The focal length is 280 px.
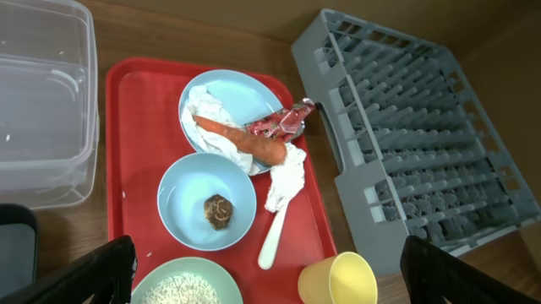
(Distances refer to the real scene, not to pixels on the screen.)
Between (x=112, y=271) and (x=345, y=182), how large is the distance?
43.0 centimetres

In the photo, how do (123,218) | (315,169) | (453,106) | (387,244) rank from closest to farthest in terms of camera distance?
(123,218) < (387,244) < (315,169) < (453,106)

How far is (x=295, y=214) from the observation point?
42.3 cm

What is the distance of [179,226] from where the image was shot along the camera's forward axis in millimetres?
336

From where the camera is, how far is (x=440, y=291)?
7.6 cm

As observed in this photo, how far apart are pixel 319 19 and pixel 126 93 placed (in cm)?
37.2

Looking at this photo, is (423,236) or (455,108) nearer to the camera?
(423,236)

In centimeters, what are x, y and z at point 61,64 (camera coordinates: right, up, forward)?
(-26.8, 11.3, 34.6)

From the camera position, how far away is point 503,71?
72.9cm

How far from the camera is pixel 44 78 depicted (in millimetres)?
334

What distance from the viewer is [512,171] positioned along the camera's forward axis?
0.648 metres

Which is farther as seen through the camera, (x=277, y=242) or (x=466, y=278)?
(x=277, y=242)

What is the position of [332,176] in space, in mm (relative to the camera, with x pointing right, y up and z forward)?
(111, -44, 495)

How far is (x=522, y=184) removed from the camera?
24.96 inches

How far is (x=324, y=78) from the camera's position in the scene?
51.6cm

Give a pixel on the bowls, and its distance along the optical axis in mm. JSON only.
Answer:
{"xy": [186, 216], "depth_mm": 344}

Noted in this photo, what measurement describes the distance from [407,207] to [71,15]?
58.2 centimetres

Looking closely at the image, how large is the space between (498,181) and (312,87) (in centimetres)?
53.2
